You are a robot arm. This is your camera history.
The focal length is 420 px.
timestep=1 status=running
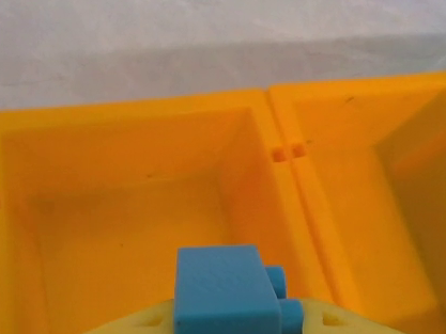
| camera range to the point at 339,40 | 33 cm |
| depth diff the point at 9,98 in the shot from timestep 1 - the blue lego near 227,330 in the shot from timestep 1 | 17 cm |
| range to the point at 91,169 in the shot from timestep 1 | 20 cm |
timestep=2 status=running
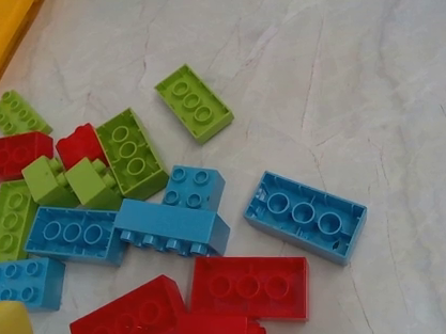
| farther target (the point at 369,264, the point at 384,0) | The point at 384,0 |
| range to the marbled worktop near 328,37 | 32 cm |
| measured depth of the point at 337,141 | 28 cm |
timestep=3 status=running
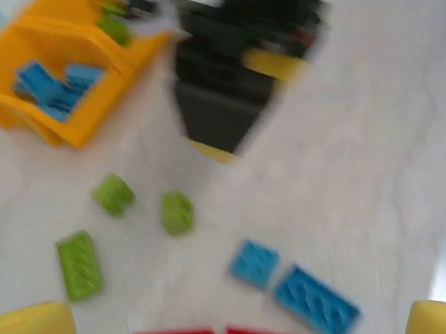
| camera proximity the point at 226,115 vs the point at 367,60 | The point at 226,115 |
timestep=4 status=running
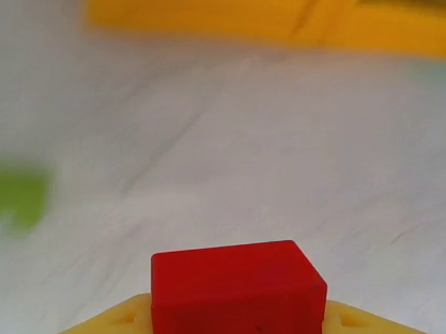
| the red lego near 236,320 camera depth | 7 cm |
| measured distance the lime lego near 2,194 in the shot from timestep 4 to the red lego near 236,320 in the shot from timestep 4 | 15 cm |
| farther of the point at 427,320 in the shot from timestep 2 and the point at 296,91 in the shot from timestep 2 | The point at 296,91 in the shot from timestep 2 |
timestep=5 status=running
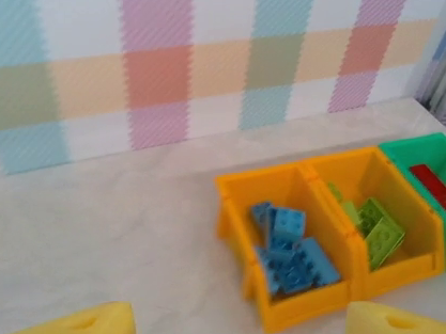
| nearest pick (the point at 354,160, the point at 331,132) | The point at 354,160 |
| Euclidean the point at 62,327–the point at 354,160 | 53 cm |
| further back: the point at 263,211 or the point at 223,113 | The point at 223,113 |
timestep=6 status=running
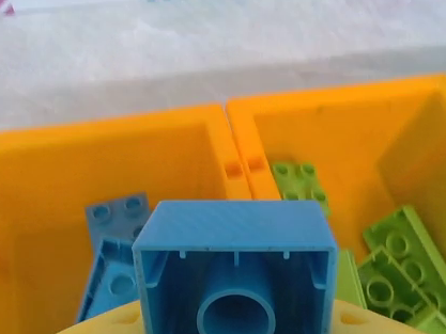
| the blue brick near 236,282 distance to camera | 6 cm |
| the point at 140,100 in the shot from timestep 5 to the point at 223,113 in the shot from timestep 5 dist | 14 cm |
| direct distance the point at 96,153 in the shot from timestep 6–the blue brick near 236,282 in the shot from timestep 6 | 13 cm |
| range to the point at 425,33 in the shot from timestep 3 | 49 cm |
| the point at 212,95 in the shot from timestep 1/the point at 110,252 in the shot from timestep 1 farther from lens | The point at 110,252 in the shot from timestep 1 |
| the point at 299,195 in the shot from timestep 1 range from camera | 18 cm |
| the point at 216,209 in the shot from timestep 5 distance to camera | 57 cm |
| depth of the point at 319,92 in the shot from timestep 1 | 20 cm |
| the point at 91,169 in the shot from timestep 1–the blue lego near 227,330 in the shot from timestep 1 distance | 15 cm |
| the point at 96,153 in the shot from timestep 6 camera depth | 18 cm |
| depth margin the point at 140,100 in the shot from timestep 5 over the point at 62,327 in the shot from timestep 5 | 50 cm |
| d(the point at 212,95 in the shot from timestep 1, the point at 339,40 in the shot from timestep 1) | 19 cm |
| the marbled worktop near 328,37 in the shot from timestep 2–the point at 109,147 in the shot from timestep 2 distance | 18 cm |
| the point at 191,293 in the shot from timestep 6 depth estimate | 8 cm |
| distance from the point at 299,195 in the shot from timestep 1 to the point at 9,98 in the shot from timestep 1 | 18 cm |
